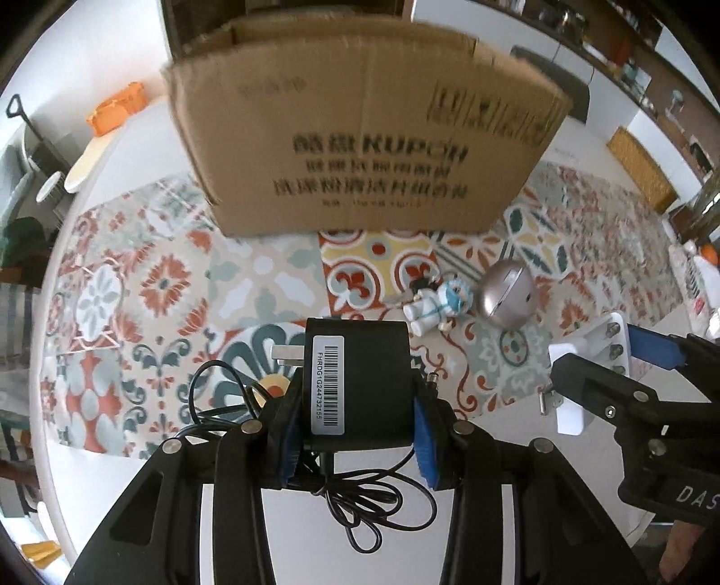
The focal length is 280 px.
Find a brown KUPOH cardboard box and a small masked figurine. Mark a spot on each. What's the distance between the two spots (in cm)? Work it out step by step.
Brown KUPOH cardboard box: at (308, 123), depth ~ 11.9 cm
Small masked figurine: at (431, 307), depth ~ 18.1 cm
Offset in the image plane ~ 12.1 cm
Depth offset = 18.1 - 11.9 = 6.2 cm
Straight-line distance = sqrt(offset in the image plane**2 + depth offset**2) = sqrt(12.1**2 + 6.2**2) = 13.6 cm
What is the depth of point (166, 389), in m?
0.16
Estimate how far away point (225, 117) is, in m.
0.10
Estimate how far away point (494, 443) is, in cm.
6.6
